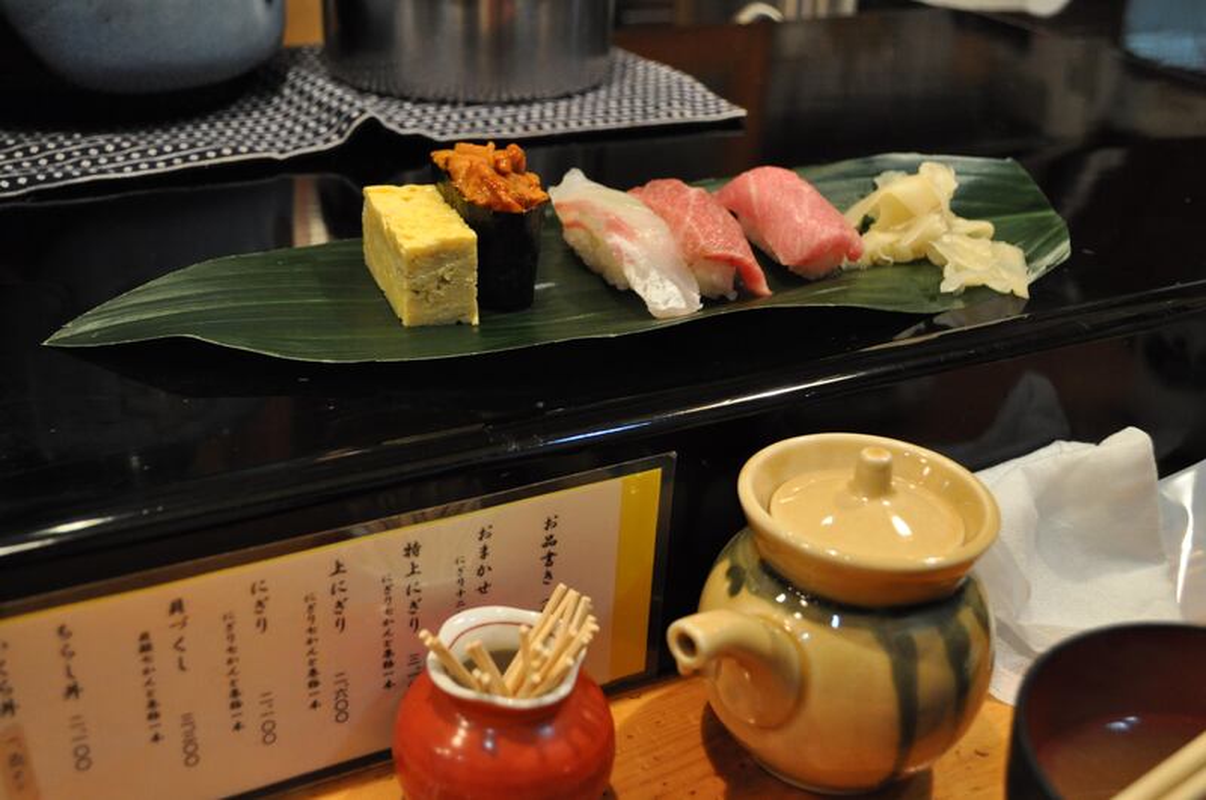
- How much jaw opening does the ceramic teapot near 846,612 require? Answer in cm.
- I'd say 9.6 centimetres.
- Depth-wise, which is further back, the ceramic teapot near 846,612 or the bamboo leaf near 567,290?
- Probably the bamboo leaf.
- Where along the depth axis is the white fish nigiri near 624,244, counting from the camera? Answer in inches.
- Maybe 22.8 inches.
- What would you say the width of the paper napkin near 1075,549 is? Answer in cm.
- 9.8 centimetres or so.
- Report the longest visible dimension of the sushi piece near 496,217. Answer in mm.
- Somewhere around 53 millimetres.
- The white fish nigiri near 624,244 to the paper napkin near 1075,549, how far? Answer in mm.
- I get 180 millimetres.
